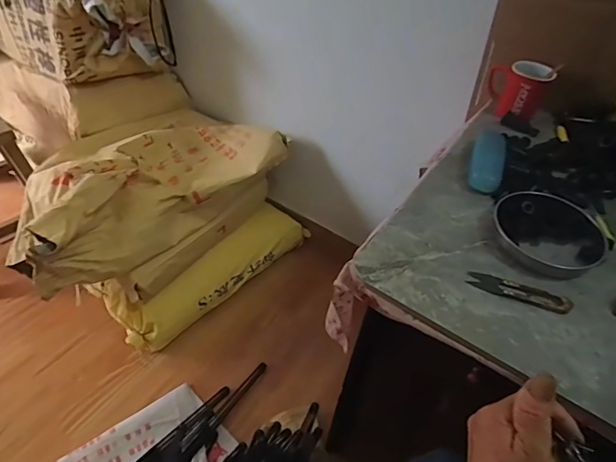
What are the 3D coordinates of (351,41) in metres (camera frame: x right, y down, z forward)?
(0.129, -0.568, 1.284)

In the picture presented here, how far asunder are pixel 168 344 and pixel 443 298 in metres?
0.984

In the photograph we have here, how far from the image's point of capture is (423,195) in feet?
2.148

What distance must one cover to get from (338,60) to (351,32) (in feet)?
0.305

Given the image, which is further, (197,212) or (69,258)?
(197,212)

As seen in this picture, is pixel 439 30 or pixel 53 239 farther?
pixel 439 30

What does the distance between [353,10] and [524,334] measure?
108.9 centimetres

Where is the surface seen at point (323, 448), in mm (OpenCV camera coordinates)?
(40, 548, 1082)

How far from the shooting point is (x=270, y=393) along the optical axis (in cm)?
124.1

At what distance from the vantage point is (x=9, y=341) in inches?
52.20

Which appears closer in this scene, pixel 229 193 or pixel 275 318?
pixel 229 193

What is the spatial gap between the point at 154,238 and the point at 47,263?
0.763 ft

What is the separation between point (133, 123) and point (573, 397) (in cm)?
132.9

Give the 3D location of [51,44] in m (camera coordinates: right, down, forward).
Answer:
(-0.726, -0.527, 1.215)

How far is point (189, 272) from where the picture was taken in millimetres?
1258

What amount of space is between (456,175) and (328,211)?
86.0 centimetres

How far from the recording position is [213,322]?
136.3 centimetres

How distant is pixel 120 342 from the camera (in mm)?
1289

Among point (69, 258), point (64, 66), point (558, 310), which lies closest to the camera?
point (558, 310)

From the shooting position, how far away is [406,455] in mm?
847

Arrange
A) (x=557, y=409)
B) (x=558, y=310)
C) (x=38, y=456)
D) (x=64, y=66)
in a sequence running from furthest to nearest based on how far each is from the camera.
(x=64, y=66) > (x=38, y=456) > (x=558, y=310) > (x=557, y=409)

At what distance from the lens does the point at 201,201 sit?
3.868 feet

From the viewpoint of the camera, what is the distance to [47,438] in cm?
113.4
